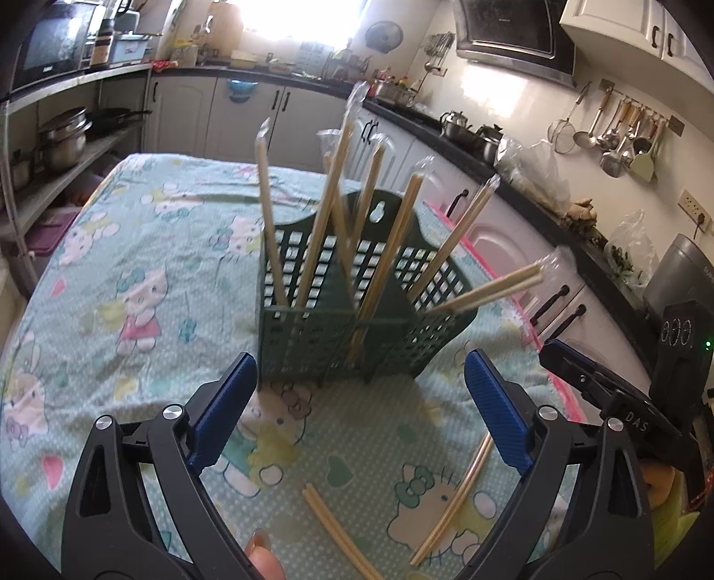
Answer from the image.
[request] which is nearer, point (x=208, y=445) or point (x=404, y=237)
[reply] Point (x=208, y=445).
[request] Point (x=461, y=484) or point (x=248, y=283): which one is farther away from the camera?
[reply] Point (x=248, y=283).
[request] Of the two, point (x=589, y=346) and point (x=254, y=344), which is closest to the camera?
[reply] Point (x=254, y=344).
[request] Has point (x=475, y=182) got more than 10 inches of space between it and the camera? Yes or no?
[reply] Yes.
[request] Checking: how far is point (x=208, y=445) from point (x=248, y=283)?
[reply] 10.0 inches.
